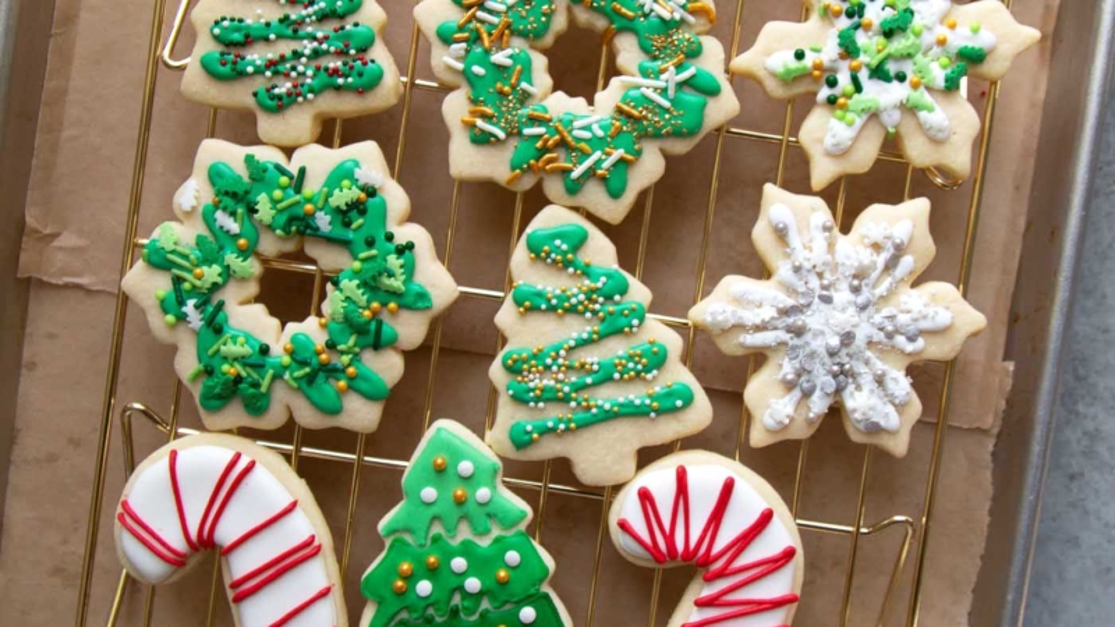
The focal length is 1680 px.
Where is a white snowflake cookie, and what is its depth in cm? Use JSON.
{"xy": [836, 319], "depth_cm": 45.7}
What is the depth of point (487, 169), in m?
0.465
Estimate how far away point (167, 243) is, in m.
0.460
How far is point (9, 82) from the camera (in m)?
0.471
